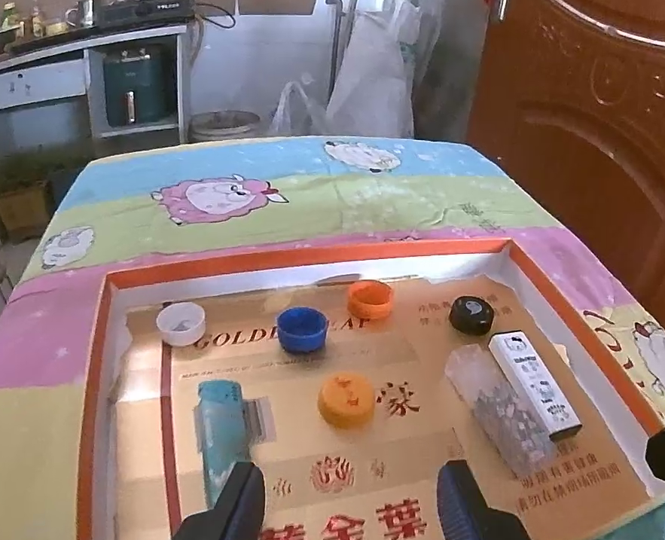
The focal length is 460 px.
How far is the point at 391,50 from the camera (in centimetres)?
132.4

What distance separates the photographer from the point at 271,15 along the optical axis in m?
1.793

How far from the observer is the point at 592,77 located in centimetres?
66.9

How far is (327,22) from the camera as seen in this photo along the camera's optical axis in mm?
1857

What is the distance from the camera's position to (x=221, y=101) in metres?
1.898

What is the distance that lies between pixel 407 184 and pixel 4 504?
1.534 ft

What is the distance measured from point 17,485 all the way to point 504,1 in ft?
3.694

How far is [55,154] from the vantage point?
63.73 inches

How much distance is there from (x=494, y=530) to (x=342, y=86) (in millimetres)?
1600

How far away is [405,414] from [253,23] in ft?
6.418

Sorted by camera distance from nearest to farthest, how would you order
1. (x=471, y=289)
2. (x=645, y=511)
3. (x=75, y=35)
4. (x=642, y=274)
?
(x=645, y=511) → (x=471, y=289) → (x=642, y=274) → (x=75, y=35)

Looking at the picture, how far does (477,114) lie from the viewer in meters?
1.038

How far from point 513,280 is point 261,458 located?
234 millimetres

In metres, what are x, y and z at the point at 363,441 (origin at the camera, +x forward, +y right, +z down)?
(0.221, 0.015, 0.086)

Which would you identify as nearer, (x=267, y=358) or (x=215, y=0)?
(x=267, y=358)

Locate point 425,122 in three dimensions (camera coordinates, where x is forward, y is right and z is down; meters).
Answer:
(1.621, 0.332, -0.551)

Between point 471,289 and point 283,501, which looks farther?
point 471,289

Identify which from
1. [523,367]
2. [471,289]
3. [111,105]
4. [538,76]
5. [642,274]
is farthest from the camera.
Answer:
[111,105]

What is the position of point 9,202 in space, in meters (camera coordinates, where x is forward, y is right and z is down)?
(1.476, -1.250, -0.321)

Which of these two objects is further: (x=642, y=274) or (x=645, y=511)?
(x=642, y=274)

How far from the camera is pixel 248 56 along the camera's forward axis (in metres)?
1.825

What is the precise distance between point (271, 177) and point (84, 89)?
128.7cm

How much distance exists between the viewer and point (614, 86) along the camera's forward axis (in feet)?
2.046
